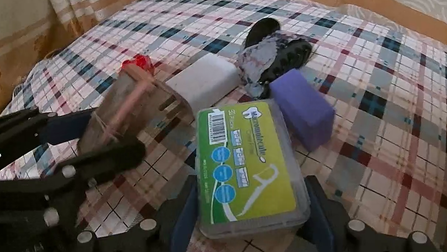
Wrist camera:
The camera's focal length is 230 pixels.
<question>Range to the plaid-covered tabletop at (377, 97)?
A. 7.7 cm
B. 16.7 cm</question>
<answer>B</answer>
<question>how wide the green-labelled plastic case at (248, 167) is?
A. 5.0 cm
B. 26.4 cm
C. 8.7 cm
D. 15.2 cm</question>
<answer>A</answer>
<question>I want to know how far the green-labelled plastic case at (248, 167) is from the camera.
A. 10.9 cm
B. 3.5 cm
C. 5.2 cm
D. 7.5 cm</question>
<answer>A</answer>
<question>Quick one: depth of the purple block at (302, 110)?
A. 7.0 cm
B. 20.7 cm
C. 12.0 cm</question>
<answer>C</answer>
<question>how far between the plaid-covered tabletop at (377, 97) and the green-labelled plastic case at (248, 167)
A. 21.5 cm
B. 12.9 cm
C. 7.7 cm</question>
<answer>B</answer>
